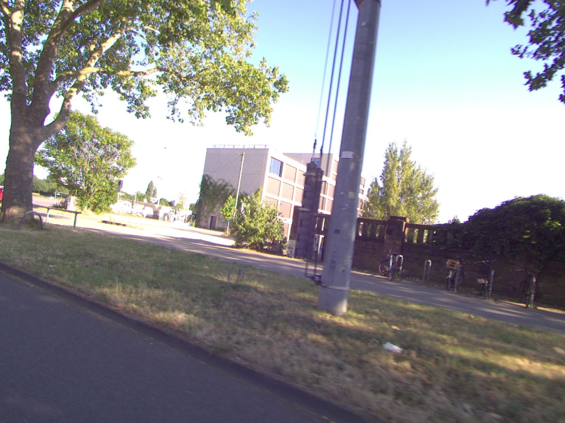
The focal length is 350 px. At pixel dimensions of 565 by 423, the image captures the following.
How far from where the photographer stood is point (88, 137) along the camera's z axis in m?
32.9

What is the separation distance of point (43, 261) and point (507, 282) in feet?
45.3

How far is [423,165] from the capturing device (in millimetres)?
28130

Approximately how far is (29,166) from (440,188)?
2441 centimetres

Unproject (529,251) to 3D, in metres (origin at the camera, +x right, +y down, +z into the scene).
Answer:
(8.56, 1.33, 11.73)

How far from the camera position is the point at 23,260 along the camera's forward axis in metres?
6.67

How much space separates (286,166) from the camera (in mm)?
63970

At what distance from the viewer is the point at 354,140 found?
614cm

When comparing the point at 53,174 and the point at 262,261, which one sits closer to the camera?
the point at 262,261

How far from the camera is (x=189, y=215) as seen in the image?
210 feet

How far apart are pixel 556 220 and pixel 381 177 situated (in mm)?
16966

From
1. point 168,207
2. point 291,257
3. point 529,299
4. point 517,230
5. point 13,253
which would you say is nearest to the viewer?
point 13,253

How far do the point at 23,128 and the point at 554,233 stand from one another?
19115mm

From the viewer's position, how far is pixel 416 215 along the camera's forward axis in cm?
2834

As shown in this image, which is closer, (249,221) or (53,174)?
(249,221)

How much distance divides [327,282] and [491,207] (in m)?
9.88

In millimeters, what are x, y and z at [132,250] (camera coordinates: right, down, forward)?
(-4452, 1130, 10522)

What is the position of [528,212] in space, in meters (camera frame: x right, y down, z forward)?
(8.52, 0.02, 11.76)

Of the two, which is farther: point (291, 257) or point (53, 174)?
point (53, 174)

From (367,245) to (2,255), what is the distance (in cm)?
1224

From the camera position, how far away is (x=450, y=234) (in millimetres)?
13482

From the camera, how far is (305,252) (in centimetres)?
617

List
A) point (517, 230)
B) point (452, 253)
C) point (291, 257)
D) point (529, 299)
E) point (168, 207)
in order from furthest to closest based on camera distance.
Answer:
point (168, 207), point (291, 257), point (452, 253), point (517, 230), point (529, 299)
